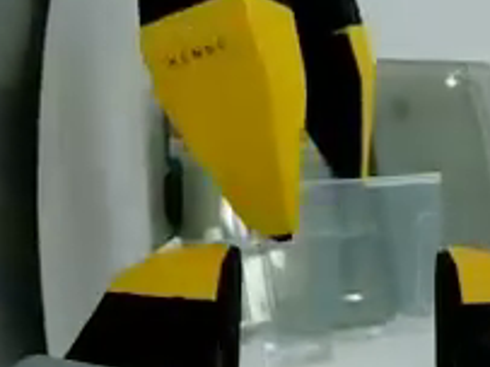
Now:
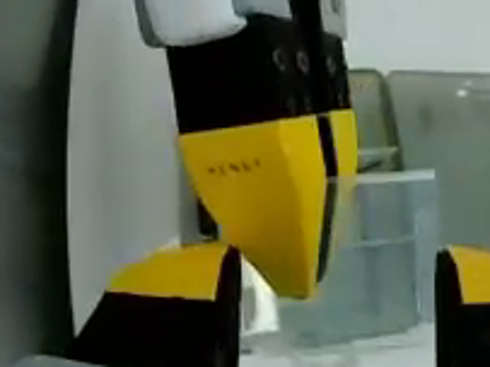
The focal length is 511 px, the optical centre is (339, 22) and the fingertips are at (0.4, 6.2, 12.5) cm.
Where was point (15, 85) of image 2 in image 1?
out of view
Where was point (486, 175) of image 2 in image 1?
[467, 166]
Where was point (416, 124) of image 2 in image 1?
[389, 112]
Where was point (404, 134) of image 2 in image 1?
[377, 123]
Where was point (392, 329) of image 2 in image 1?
[373, 320]
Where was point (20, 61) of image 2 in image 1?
out of view
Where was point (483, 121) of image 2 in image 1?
[462, 112]
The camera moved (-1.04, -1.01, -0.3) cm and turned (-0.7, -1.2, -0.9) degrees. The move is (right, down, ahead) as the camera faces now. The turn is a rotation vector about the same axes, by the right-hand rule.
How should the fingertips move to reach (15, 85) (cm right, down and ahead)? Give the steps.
Same point in image 1: out of view, so can't triangulate
Depth by eye ≈ 26.4 cm
Right of the camera ≈ -19.7 cm
Down from the camera ≈ 3.8 cm
Offset = (right, down, depth) - fingertips = (-19.7, 3.8, 26.4) - (0.4, 6.2, 12.5) = (-20.1, -2.4, 13.9) cm
Would closing now pinch that exact spot? no
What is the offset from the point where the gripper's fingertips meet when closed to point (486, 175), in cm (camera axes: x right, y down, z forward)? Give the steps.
Same point in image 1: (467, 166)
Lens distortion: too large to triangulate
Depth by eye ≈ 33.0 cm
Right of the camera ≈ 10.1 cm
Down from the camera ≈ 10.5 cm
Offset = (right, down, depth) - fingertips = (10.1, 10.5, 33.0) - (0.4, 6.2, 12.5) = (9.7, 4.3, 20.5) cm
Would closing now pinch that exact spot? no
